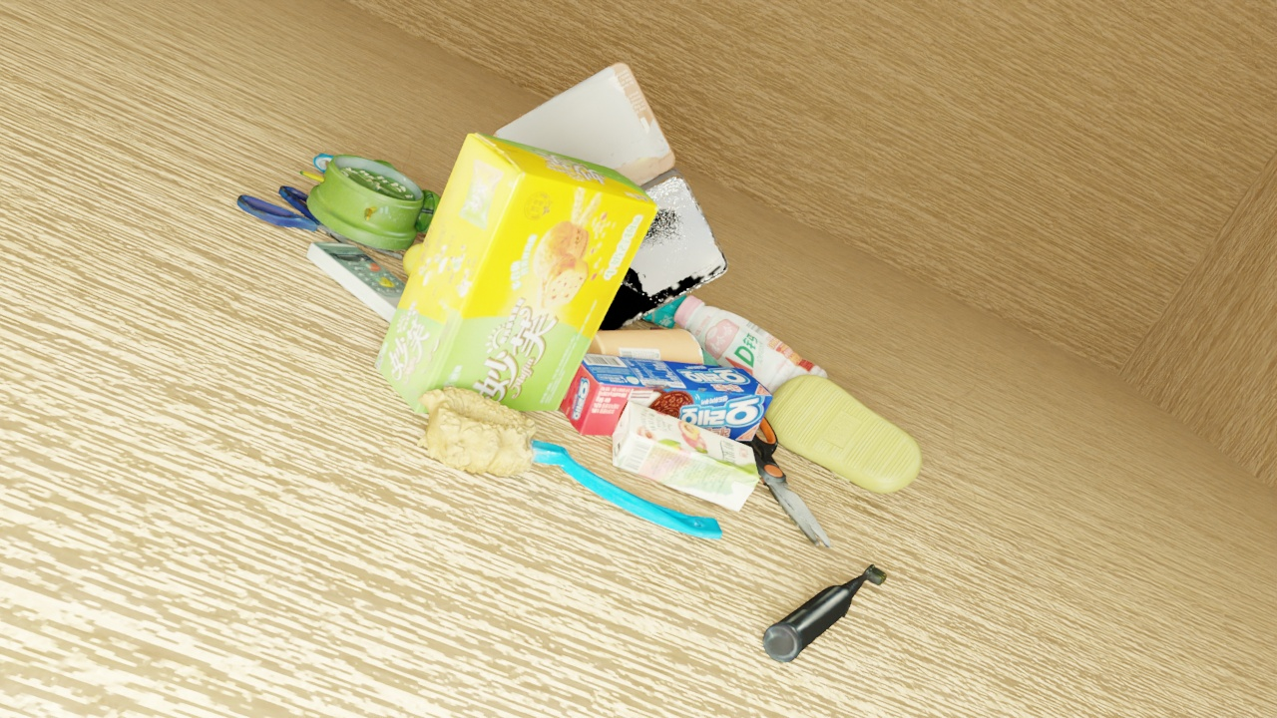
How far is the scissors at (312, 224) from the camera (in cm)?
94.0
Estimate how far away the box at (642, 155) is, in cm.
103.6
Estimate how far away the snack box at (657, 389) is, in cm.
85.5
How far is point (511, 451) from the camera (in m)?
0.66
